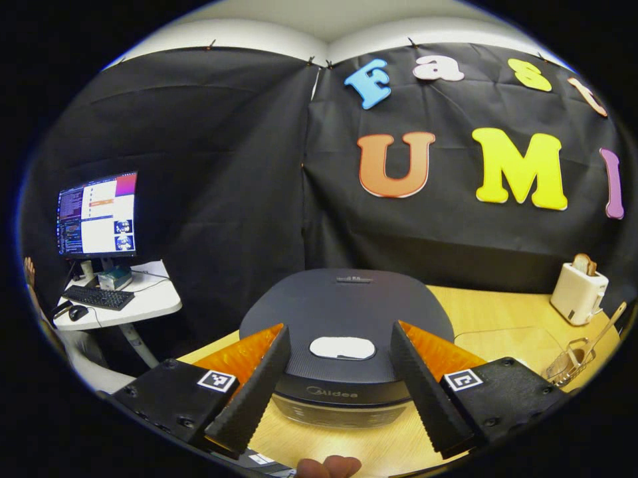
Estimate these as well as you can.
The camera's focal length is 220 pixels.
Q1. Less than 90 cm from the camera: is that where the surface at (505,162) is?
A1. Yep.

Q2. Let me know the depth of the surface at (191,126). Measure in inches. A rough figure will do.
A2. ~25 in.

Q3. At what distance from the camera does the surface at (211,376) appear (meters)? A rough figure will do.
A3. ~0.07 m.

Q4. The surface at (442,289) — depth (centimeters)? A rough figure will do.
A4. ~60 cm.

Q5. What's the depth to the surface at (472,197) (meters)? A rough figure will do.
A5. ~0.52 m.

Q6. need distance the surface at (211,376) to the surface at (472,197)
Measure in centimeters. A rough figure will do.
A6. ~73 cm.

